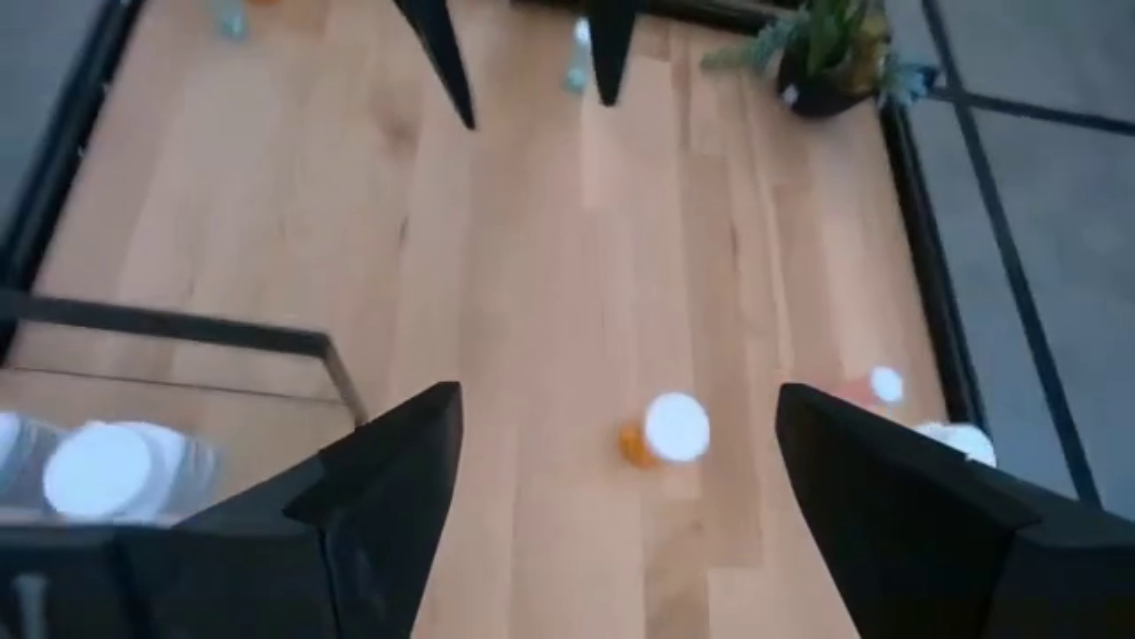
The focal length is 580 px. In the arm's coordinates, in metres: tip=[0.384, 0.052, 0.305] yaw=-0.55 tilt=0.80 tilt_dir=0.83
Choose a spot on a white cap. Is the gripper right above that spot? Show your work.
White cap: pixel (676, 428)
Where the gripper would land: (489, 531)
Offset right in the image ≈ 0.114 m
Offset up in the image ≈ 0.061 m
Image right, in the arm's axes = (cos(yaw), sin(yaw)) = (cos(-0.55), sin(-0.55)) = (0.853, -0.523)
Image up, in the arm's axes = (-sin(yaw), cos(yaw)) = (0.523, 0.853)
Move = offset right × image right + offset up × image up = 0.114 × (0.853, -0.523) + 0.061 × (0.523, 0.853) = (0.129, -0.008) m
Goal = tip + move = (0.384, 0.052) + (0.129, -0.008) = (0.513, 0.044) m
Length of the move = √(0.129² + (-0.008)²) = 0.129 m
Lined up (within 0.02 m)? 0.129 ≥ 0.02, so no
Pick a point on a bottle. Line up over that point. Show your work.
Bottle: pixel (132, 471)
Where the gripper would land: (489, 531)
Offset right in the image ≈ -0.165 m
Offset up in the image ≈ 0.011 m
Image right, in the arm's axes = (cos(yaw), sin(yaw)) = (cos(-0.55), sin(-0.55)) = (0.853, -0.523)
Image up, in the arm's axes = (-sin(yaw), cos(yaw)) = (0.523, 0.853)
Move = offset right × image right + offset up × image up = -0.165 × (0.853, -0.523) + 0.011 × (0.523, 0.853) = (-0.135, 0.096) m
Goal = tip + move = (0.384, 0.052) + (-0.135, 0.096) = (0.249, 0.148) m
Length of the move = √((-0.135)² + 0.096²) = 0.166 m
Already lined up (within 0.02 m)? 0.166 ≥ 0.02, so no
